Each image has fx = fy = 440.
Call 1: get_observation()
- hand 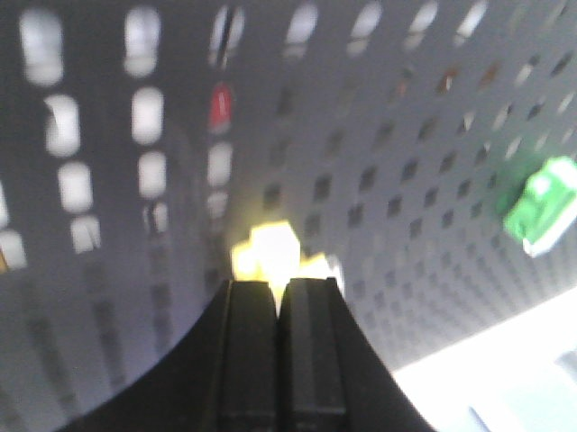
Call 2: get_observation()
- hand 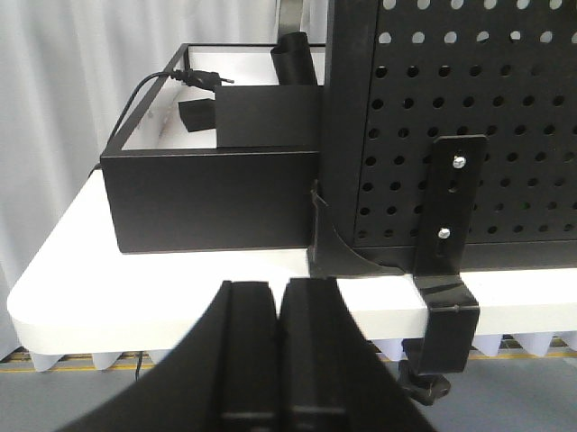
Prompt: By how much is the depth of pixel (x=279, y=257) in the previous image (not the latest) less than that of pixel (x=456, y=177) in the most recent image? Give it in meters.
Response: 0.116

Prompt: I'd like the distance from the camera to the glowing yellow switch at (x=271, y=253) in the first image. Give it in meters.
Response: 0.132

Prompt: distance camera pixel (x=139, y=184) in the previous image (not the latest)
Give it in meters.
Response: 0.107

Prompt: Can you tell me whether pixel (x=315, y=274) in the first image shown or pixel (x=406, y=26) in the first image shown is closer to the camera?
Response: pixel (x=406, y=26) in the first image shown

